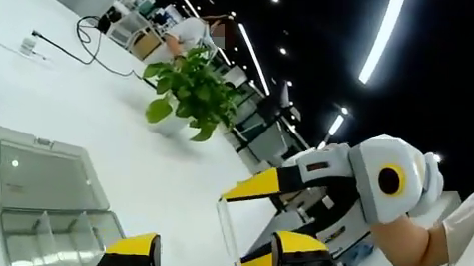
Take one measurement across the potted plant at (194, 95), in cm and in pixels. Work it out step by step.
Actual span: about 29.2 cm
Edge pixels: (145, 113), (229, 84)
Span in pixels = sqrt((229 - 145)^2 + (113 - 84)^2) = 89 px
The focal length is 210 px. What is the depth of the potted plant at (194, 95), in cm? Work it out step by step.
Distance from the camera = focal length * actual span / span in pixels = 210 * 29.2 / 89 = 68.9 cm
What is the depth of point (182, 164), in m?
0.693
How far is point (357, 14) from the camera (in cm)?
207.2
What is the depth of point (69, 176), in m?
0.246
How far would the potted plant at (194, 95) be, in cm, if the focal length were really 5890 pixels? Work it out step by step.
Distance from the camera = focal length * actual span / span in pixels = 5890 * 29.2 / 89 = 1932.4 cm
